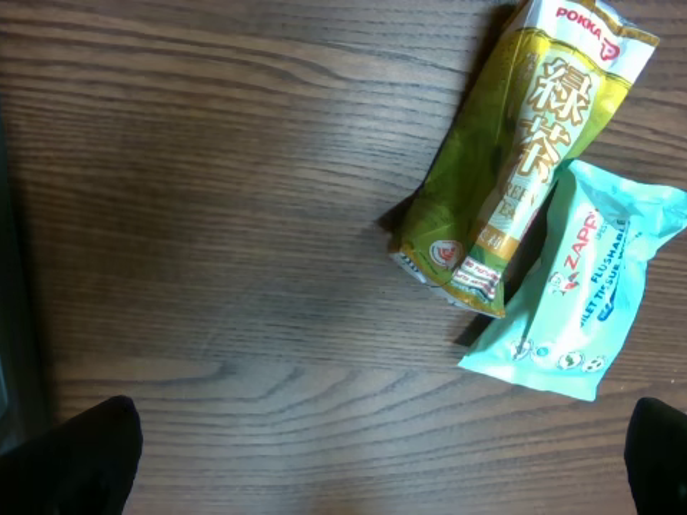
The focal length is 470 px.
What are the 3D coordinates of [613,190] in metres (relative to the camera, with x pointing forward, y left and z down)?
(0.211, -0.128, -0.032)

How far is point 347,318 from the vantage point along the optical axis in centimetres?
24.9

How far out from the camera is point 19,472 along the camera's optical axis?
0.224ft

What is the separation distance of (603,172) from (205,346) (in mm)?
218

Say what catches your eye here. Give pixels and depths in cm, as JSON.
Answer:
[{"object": "pale teal plastic packet", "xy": [588, 286], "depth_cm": 21.1}, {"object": "green foil drink pouch", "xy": [524, 158], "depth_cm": 16.9}]

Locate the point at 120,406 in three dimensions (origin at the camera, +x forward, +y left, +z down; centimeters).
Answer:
(9.2, 4.3, 2.9)

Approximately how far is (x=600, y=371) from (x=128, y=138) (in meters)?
0.262

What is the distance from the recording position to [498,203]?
6.75 inches

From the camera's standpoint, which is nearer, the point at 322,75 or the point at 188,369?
the point at 322,75

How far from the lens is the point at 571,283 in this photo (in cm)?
21.1

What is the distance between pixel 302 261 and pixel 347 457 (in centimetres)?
12.3

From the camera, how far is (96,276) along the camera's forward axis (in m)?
0.237

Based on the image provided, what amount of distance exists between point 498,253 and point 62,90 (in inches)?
7.90

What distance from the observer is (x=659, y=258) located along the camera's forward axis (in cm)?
24.6

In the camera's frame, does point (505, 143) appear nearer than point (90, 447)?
No

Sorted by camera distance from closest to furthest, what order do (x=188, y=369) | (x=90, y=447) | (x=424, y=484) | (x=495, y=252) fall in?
(x=90, y=447) → (x=495, y=252) → (x=188, y=369) → (x=424, y=484)

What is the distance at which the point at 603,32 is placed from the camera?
0.168 metres

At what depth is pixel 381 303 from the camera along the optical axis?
0.247m
